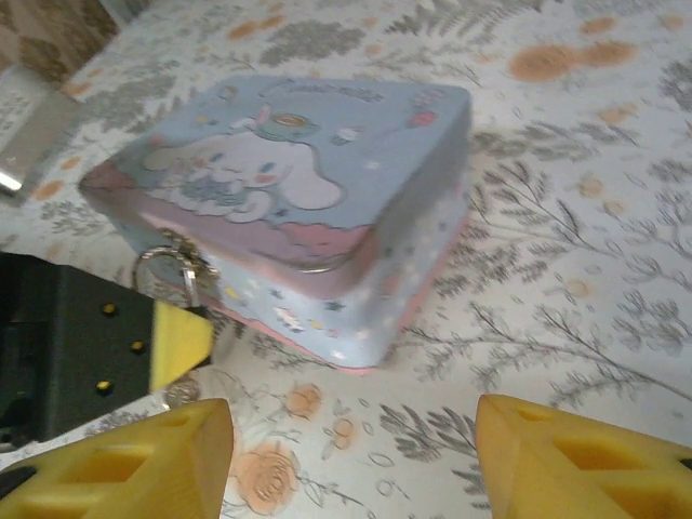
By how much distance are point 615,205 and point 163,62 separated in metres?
0.537

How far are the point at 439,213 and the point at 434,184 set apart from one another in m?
0.020

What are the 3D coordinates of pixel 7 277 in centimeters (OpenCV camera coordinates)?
(-11.3, 0.6, 13.8)

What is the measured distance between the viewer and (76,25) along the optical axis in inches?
26.65

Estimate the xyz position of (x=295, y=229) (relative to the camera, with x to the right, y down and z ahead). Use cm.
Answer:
(-2.0, -1.1, 15.8)

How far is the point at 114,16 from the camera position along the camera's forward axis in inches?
28.53

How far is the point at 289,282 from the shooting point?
151mm

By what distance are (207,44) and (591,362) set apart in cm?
54.2

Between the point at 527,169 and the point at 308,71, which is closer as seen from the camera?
the point at 527,169

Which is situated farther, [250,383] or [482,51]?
[482,51]

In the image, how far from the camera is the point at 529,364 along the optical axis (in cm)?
19.0

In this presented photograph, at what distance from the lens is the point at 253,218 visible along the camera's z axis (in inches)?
6.62

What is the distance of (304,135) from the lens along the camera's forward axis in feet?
0.662

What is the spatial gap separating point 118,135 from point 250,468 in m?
0.395

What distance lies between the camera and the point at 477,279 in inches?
8.79

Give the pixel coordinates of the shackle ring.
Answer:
[162,265]

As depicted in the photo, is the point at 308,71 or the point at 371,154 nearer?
the point at 371,154

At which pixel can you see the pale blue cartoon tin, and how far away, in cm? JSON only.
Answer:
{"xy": [314, 184], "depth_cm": 17.4}

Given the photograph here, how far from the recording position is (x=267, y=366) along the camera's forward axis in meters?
0.231
